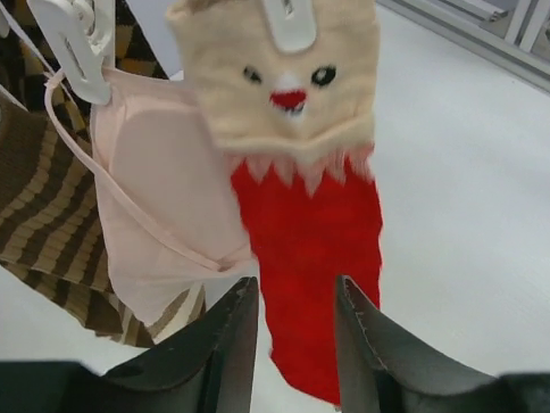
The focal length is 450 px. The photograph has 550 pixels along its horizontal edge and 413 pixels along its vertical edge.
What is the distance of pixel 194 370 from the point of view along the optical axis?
0.239ft

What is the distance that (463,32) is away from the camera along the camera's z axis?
0.643 meters

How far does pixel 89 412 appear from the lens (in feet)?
0.122

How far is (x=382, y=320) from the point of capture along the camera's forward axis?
0.101 meters

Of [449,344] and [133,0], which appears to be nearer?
[449,344]

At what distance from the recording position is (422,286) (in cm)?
46.2

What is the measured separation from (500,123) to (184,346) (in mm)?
586

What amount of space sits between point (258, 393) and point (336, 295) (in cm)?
33.4

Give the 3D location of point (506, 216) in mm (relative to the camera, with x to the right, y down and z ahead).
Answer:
(264, 11, 494)

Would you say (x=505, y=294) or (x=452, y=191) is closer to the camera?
(x=505, y=294)

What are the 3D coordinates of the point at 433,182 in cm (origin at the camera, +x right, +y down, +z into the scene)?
(19.1, -2.9, 52.9)

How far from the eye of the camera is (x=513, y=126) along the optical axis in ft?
1.844

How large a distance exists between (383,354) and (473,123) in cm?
56.1

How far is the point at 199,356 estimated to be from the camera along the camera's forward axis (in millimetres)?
81

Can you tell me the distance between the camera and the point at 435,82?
0.617 meters

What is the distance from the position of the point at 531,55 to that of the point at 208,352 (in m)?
0.653

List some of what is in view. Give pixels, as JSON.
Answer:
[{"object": "red sock", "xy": [314, 264]}, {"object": "brown striped sock", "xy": [18, 201]}, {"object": "beige animal-face cuff", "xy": [283, 65]}, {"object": "pale pink sock", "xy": [155, 184]}]
